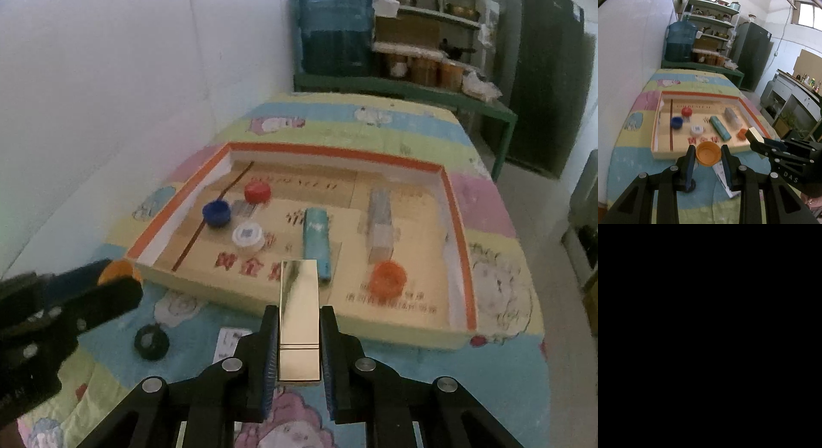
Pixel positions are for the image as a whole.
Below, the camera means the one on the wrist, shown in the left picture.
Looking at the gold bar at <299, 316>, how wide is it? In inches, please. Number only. 0.7
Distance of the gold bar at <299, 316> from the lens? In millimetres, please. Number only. 114
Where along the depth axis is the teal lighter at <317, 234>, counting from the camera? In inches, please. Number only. 9.4
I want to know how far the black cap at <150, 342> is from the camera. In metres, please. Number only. 0.175
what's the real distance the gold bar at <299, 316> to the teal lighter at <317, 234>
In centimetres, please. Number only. 13.2
